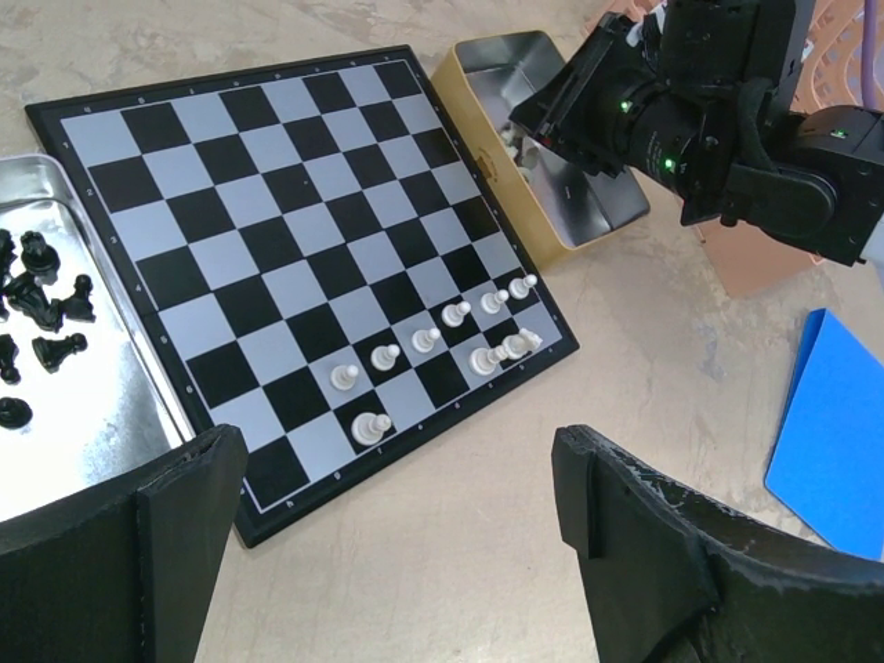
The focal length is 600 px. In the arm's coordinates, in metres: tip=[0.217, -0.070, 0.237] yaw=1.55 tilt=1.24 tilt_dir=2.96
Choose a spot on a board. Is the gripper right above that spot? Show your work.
Board: pixel (296, 213)
Where the gripper would land: (251, 511)
Error right in the picture ≈ 0.003 m
Error up in the picture ≈ 0.187 m
Picture right, in the arm's axes = (cos(yaw), sin(yaw)) = (cos(1.55), sin(1.55)) = (0.021, 1.000)
Picture up, in the arm's axes = (-sin(yaw), cos(yaw)) = (-1.000, 0.021)
Move = error right × picture right + error up × picture up = 0.003 × (0.021, 1.000) + 0.187 × (-1.000, 0.021) = (-0.187, 0.007) m
New position = tip + move = (0.217, -0.070) + (-0.187, 0.007) = (0.030, -0.063) m
Distance to move = √((-0.187)² + 0.007²) = 0.187 m
Lined up (within 0.02 m)? 0.187 ≥ 0.02, so no
